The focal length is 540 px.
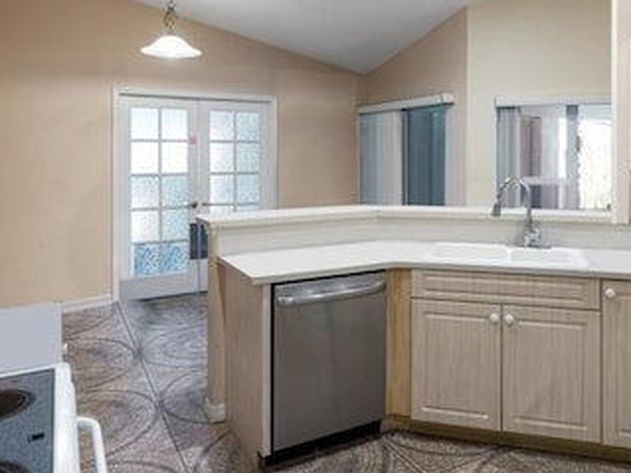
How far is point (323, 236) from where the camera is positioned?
9.86 feet

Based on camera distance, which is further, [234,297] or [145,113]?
[145,113]

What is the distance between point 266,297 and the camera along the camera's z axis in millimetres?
2370

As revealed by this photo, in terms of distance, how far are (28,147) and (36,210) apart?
53cm

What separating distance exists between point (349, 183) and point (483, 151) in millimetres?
2160

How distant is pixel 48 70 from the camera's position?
4.73 metres

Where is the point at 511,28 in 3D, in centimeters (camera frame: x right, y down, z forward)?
(164, -174, 413)

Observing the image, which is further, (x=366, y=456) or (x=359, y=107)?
(x=359, y=107)

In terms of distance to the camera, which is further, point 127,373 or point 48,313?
point 127,373

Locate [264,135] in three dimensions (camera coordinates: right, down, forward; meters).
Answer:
(-0.51, -1.09, 5.70)

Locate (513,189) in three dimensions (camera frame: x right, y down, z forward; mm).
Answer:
(1690, -408, 4358)

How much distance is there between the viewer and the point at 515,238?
113 inches

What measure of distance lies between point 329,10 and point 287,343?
10.3 ft

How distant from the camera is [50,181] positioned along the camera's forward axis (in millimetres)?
4864

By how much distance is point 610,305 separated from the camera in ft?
7.24

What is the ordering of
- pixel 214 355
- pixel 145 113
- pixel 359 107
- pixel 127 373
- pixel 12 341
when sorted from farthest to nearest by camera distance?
pixel 359 107, pixel 145 113, pixel 127 373, pixel 214 355, pixel 12 341

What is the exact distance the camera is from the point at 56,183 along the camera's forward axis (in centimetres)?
488

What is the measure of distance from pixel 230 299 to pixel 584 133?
3071mm

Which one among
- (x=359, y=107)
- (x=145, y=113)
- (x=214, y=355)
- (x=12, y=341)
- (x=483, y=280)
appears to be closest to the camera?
(x=12, y=341)

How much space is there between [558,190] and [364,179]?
2488 mm

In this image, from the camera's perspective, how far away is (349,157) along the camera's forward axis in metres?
6.25

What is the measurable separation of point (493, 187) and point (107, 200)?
3422 mm

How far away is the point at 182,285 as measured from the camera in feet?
18.0
